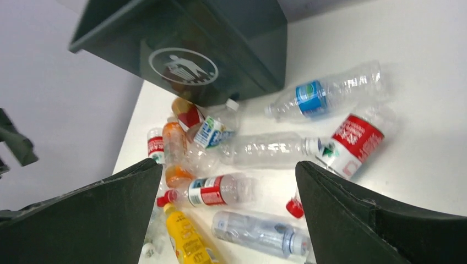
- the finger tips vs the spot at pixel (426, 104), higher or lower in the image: lower
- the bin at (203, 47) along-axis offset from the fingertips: 28 centimetres
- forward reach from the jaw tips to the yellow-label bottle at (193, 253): 3 centimetres
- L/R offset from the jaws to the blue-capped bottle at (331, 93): 18 centimetres to the right
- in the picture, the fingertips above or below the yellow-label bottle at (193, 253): above
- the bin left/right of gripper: left
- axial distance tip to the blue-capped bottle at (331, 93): 24 centimetres
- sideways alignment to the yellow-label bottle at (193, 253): 7 centimetres to the left
